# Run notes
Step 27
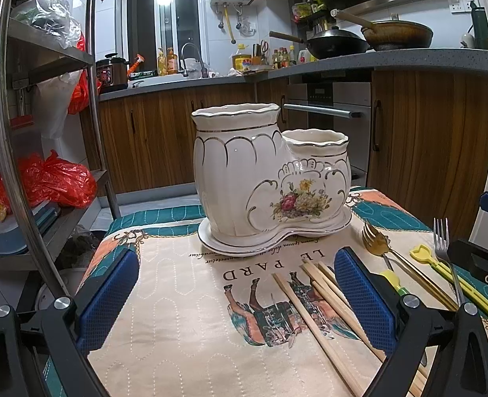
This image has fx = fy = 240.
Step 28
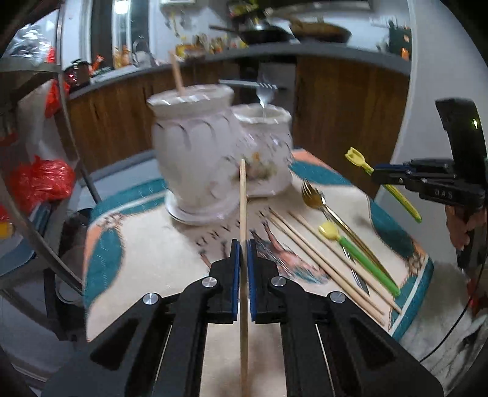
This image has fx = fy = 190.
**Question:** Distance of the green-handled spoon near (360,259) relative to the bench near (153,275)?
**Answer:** The straight-line distance between the bench near (153,275) and the green-handled spoon near (360,259) is 0.232 m.

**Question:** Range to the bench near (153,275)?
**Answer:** In camera coordinates, the bench near (153,275) has a depth of 0.173 m.

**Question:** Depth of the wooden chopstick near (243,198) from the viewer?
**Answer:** The camera is separated from the wooden chopstick near (243,198) by 0.149 m.

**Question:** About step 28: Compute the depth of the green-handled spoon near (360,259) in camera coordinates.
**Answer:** Along the camera's viewing axis, the green-handled spoon near (360,259) is 0.178 m out.

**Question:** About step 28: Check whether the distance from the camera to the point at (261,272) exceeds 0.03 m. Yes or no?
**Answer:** Yes

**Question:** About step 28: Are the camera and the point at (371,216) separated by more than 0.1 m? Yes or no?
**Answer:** Yes

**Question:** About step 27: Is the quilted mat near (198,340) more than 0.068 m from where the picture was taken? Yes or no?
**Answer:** Yes

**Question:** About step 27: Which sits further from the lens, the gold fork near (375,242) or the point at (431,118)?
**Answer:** Between the point at (431,118) and the gold fork near (375,242), the greater distance from the camera belongs to the point at (431,118).

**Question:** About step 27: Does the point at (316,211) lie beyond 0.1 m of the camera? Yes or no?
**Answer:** Yes

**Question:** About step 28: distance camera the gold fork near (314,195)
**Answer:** Seen from the camera, the gold fork near (314,195) lies at a depth of 0.256 m.

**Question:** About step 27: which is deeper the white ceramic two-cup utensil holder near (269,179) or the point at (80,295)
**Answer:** Between the white ceramic two-cup utensil holder near (269,179) and the point at (80,295), the more distant from the lens is the white ceramic two-cup utensil holder near (269,179).

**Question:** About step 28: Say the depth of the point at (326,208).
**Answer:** Along the camera's viewing axis, the point at (326,208) is 0.253 m out.

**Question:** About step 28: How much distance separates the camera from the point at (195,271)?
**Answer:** From the lens, the point at (195,271) is about 0.181 m away.

